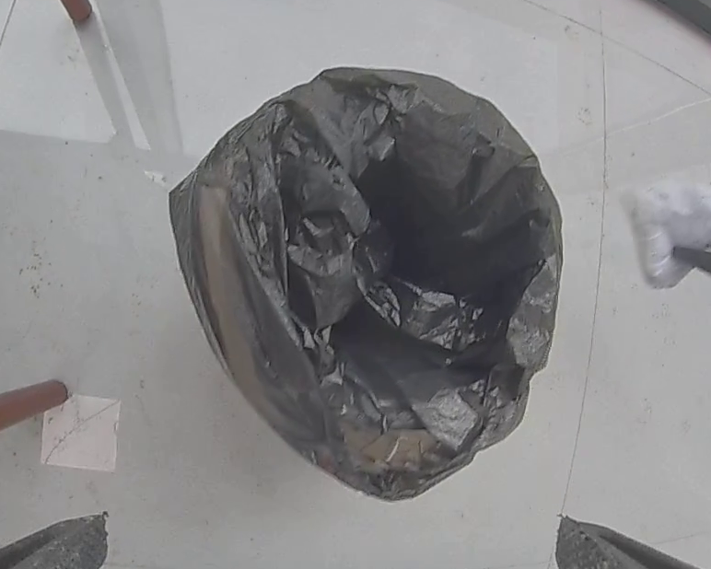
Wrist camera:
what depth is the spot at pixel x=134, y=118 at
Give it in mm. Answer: 463
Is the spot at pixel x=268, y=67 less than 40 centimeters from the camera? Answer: No
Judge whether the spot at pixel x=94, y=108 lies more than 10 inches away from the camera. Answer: Yes
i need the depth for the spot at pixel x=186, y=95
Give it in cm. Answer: 48.1
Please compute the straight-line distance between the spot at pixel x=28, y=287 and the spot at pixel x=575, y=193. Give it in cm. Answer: 68.4
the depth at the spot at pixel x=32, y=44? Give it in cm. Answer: 42.7
